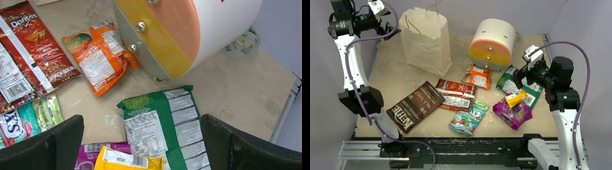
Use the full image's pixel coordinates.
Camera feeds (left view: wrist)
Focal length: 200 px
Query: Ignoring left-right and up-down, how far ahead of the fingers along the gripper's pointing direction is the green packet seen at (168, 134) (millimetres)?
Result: Approx. 125 millimetres.
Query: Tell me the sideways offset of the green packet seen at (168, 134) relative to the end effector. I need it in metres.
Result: It comes to 0.055 metres right.
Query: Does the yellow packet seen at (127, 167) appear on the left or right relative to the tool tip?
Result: I'd say left.
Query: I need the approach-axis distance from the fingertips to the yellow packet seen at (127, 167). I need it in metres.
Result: The yellow packet seen at (127, 167) is 0.040 metres ahead.
